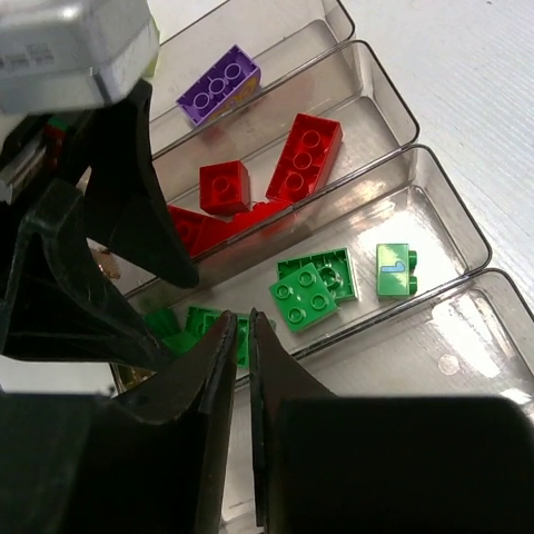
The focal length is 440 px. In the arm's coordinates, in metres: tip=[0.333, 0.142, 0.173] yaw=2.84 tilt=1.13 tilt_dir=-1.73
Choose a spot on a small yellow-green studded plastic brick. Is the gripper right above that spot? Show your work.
Small yellow-green studded plastic brick: at (302, 295)
Spot straight below the gripper: (243, 321)
Error right in the image: about -0.001 m
Error up in the image: about 0.028 m
Image right, in the arm's axes = (cos(yaw), sin(yaw)) = (cos(2.84), sin(2.84)) = (-0.955, 0.297)
Image up, in the arm's axes = (-sin(yaw), cos(yaw)) = (-0.297, -0.955)
Move = error right * image right + error up * image up = -0.001 * (-0.955, 0.297) + 0.028 * (-0.297, -0.955) = (-0.007, -0.027) m
Goal = tip + move = (0.333, 0.142) + (-0.007, -0.027) = (0.326, 0.115) m
Distance to move = sqrt((-0.007)^2 + (-0.027)^2) = 0.028 m
Lined up (within 0.02 m)? 0.028 >= 0.02, so no
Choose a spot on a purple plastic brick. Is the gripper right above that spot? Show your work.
Purple plastic brick: at (233, 78)
Spot straight below the gripper: (243, 321)
Error right in the image: about -0.054 m
Error up in the image: about 0.198 m
Image right, in the arm's axes = (cos(yaw), sin(yaw)) = (cos(2.84), sin(2.84)) = (-0.955, 0.297)
Image up, in the arm's axes = (-sin(yaw), cos(yaw)) = (-0.297, -0.955)
Move = error right * image right + error up * image up = -0.054 * (-0.955, 0.297) + 0.198 * (-0.297, -0.955) = (-0.007, -0.205) m
Goal = tip + move = (0.333, 0.142) + (-0.007, -0.205) = (0.326, -0.063) m
Distance to move = sqrt((-0.007)^2 + (-0.205)^2) = 0.205 m
Lined up (within 0.02 m)? 0.205 >= 0.02, so no
